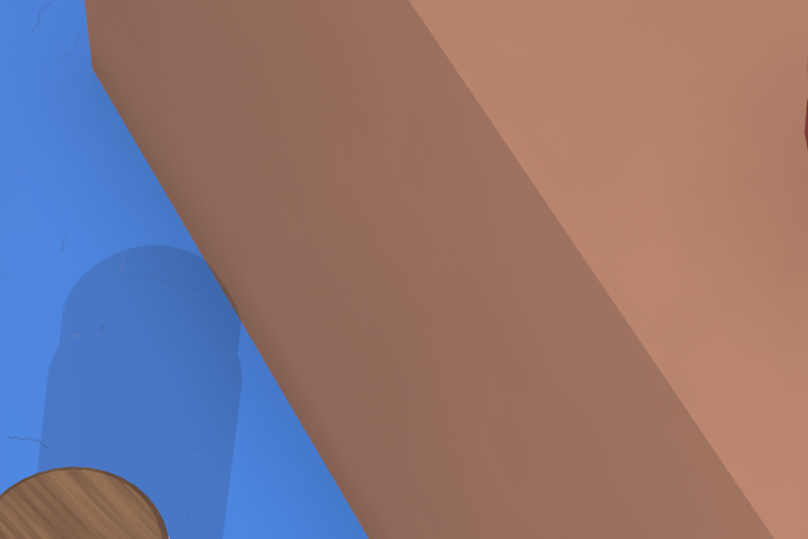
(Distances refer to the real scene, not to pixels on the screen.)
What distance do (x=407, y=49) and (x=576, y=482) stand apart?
118 millimetres

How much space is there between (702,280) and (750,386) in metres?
0.029

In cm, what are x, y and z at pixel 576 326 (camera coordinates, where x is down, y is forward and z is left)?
(1.3, 64.5, -4.1)

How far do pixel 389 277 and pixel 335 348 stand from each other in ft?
0.297

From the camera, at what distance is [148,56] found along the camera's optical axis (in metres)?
0.933

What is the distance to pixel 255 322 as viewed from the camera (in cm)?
94.4

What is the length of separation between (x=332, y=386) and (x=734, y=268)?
28.0 centimetres

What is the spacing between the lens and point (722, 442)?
596 mm

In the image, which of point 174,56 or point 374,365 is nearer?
point 374,365

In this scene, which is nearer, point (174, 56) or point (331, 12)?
point (331, 12)

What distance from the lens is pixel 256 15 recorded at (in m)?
0.791

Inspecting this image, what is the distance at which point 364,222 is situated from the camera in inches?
30.42

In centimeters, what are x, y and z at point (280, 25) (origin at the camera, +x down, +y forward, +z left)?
(-6.9, 77.2, 3.5)

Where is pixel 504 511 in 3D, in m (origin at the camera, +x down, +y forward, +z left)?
(0.068, 0.759, -0.028)

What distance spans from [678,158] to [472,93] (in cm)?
5.2

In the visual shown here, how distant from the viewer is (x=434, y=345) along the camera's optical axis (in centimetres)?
75.7

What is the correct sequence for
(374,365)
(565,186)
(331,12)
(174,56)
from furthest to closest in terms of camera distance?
1. (174,56)
2. (374,365)
3. (331,12)
4. (565,186)

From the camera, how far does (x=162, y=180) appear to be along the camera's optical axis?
989 mm

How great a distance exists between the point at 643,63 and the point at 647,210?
43 millimetres

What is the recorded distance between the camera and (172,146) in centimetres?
95.3

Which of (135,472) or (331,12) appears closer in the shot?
(331,12)

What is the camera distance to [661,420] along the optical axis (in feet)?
2.024

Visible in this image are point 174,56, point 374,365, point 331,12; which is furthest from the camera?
point 174,56
